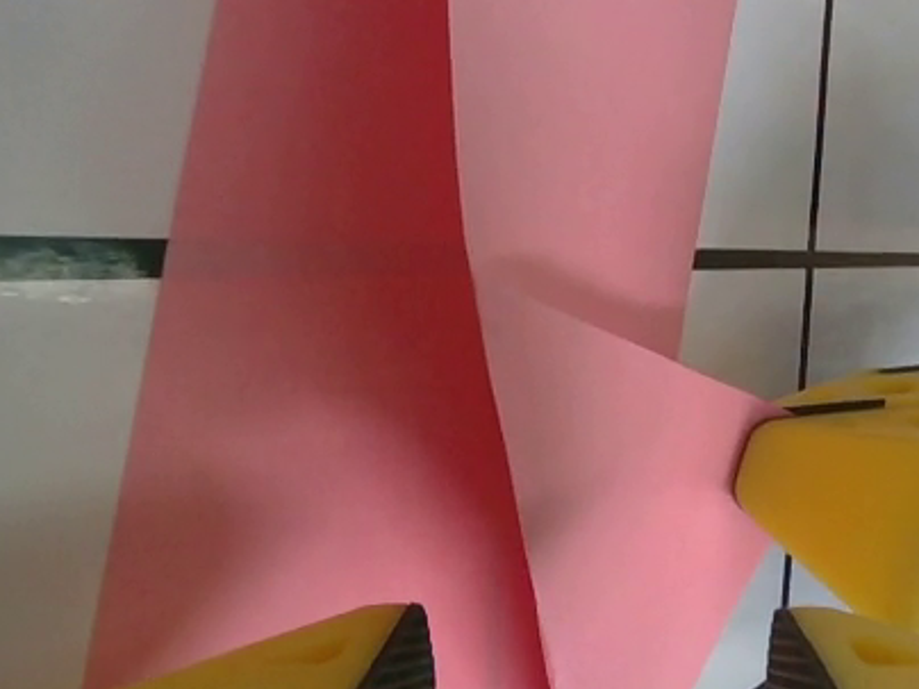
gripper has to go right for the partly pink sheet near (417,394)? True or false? false
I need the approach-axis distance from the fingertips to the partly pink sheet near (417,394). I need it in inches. 1.3
